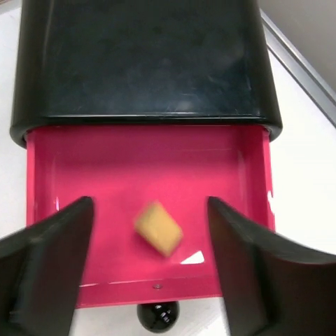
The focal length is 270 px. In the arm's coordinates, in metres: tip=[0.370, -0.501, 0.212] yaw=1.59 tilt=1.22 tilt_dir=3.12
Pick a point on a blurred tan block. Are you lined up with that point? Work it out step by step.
Blurred tan block: at (159, 228)
Where the gripper would land if lowered straight down: (143, 219)
Error right in the image ≈ 0.012 m
Error up in the image ≈ -0.007 m
Image right, in the arm's axes = (cos(yaw), sin(yaw)) = (cos(1.59), sin(1.59)) = (-0.019, 1.000)
Image up, in the arm's axes = (-sin(yaw), cos(yaw)) = (-1.000, -0.019)
Move = error right * image right + error up * image up = 0.012 * (-0.019, 1.000) + (-0.007) * (-1.000, -0.019) = (0.007, 0.012) m
New position = tip + move = (0.370, -0.501) + (0.007, 0.012) = (0.377, -0.489) m
Distance to move = sqrt(0.007^2 + 0.012^2) = 0.014 m
Lined up (within 0.02 m)? 0.014 < 0.02, so yes
